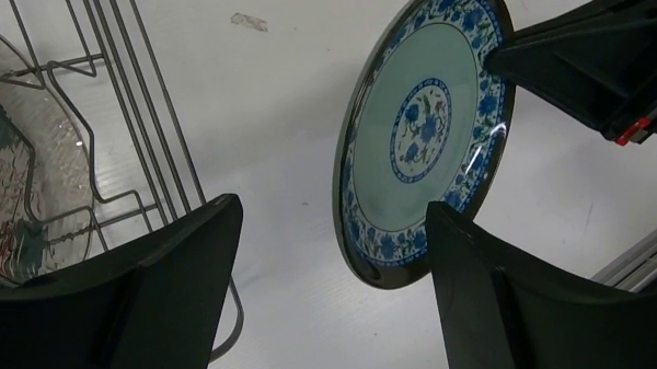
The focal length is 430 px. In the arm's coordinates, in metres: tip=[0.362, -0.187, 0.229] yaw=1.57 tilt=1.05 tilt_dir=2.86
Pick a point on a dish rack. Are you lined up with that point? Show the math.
Dish rack: pixel (164, 192)
Where the gripper would land if it went straight down: (226, 203)
Error right in the picture: about -0.046 m
Error up in the picture: about 0.008 m
Picture right, in the arm's axes = (cos(yaw), sin(yaw)) = (cos(1.57), sin(1.57)) = (0.001, 1.000)
Picture up, in the arm's axes = (-sin(yaw), cos(yaw)) = (-1.000, 0.001)
Move = error right * picture right + error up * picture up = -0.046 * (0.001, 1.000) + 0.008 * (-1.000, 0.001) = (-0.008, -0.046) m
Target = tip + move = (0.362, -0.187) + (-0.008, -0.046) = (0.354, -0.233) m
Distance to move = sqrt((-0.008)^2 + (-0.046)^2) = 0.047 m
Lined up (within 0.02 m)? 0.047 >= 0.02, so no
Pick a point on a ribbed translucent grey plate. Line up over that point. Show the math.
Ribbed translucent grey plate: pixel (39, 143)
Where the gripper would land if it went straight down: (226, 203)
Error right in the picture: about -0.127 m
Error up in the picture: about 0.040 m
Picture right, in the arm's axes = (cos(yaw), sin(yaw)) = (cos(1.57), sin(1.57)) = (0.001, 1.000)
Picture up, in the arm's axes = (-sin(yaw), cos(yaw)) = (-1.000, 0.001)
Move = error right * picture right + error up * picture up = -0.127 * (0.001, 1.000) + 0.040 * (-1.000, 0.001) = (-0.040, -0.127) m
Target = tip + move = (0.362, -0.187) + (-0.040, -0.127) = (0.322, -0.314) m
Distance to move = sqrt((-0.040)^2 + (-0.127)^2) = 0.133 m
Lined up to begin with (within 0.02 m)? 0.133 >= 0.02, so no
